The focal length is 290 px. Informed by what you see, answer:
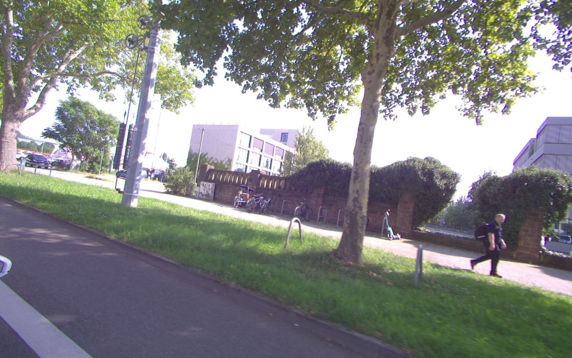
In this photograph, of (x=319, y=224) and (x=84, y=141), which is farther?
(x=84, y=141)

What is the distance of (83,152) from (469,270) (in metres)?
45.4

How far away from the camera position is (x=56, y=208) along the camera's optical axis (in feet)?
24.7

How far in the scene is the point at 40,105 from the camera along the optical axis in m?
18.8

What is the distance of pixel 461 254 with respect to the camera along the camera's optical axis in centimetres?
1092

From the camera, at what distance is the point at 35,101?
60.9ft

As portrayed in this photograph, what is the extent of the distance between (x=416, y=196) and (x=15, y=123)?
2311 centimetres

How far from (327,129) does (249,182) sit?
30.4 ft

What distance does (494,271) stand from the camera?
25.1 ft

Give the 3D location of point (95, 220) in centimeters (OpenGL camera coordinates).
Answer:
(-423, -72, -650)

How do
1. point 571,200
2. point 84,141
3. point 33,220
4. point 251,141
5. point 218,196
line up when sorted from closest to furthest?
point 33,220 < point 571,200 < point 218,196 < point 84,141 < point 251,141

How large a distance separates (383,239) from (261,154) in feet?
197

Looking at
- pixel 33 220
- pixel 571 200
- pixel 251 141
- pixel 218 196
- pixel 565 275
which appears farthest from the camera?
pixel 251 141

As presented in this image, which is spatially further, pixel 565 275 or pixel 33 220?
pixel 565 275

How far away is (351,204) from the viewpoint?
6209 mm

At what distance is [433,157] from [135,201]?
524 inches

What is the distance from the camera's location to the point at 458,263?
8.79 metres

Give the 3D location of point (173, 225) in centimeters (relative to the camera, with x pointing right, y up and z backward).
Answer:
(-274, -89, -710)

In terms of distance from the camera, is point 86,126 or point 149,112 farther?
point 86,126

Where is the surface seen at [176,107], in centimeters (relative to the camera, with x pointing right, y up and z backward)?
(-888, 614, -2359)

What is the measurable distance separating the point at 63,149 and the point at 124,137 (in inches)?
1467

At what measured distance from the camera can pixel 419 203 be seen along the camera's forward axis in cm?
1391

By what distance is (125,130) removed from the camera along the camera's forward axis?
10.8 m
